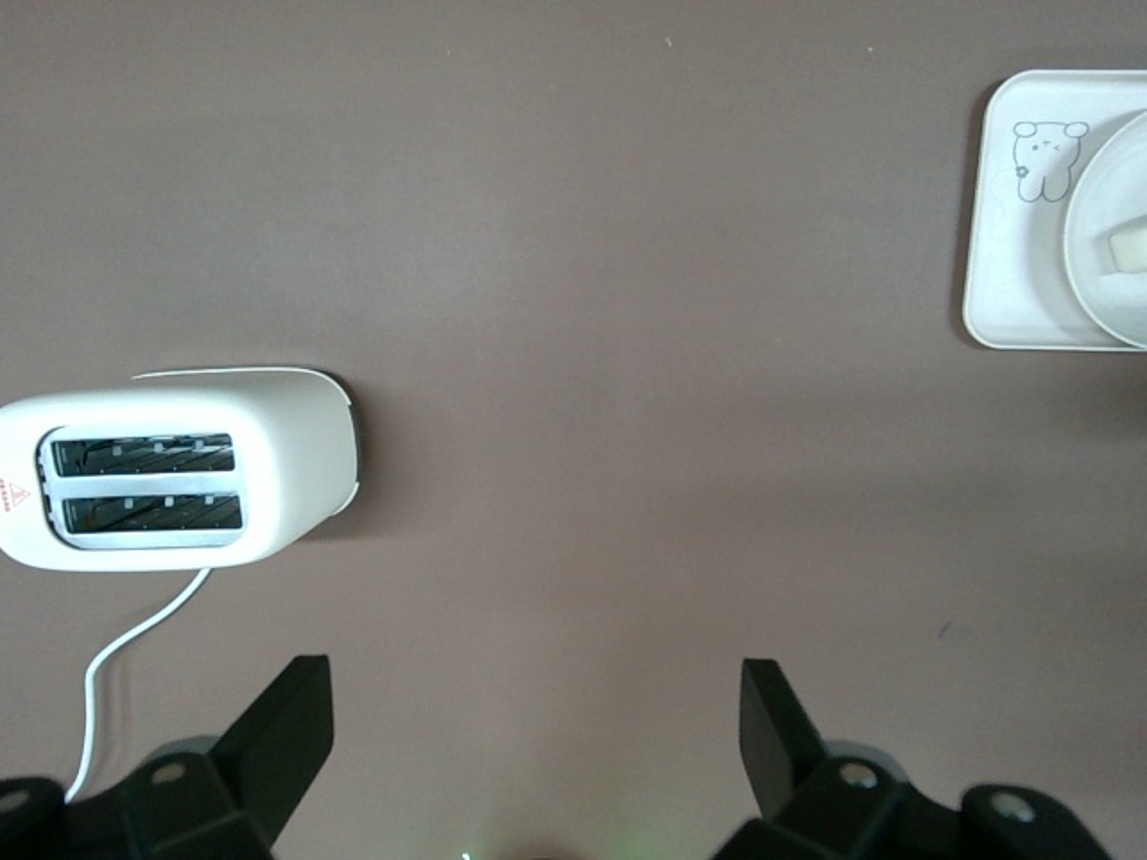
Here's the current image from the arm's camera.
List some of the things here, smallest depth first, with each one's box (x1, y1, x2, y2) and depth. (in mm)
white rectangular tray: [964, 70, 1147, 351]; 561 mm
white round plate: [1063, 113, 1147, 349]; 568 mm

